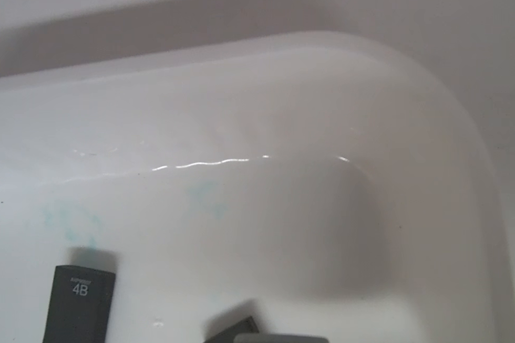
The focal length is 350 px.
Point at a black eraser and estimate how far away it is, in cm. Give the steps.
Pixel: (83, 287)
Edge pixels: (47, 318), (106, 327)
Size in pixels = √((106 − 47)² + (327 − 318)²) = 60 px
Real size ≈ 2.6 cm
Distance = focal length × real size ÷ size in pixels = 350 × 2.6 ÷ 60 = 15.2 cm
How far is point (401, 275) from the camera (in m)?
0.15
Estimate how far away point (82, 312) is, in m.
0.16
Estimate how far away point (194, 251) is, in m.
0.16
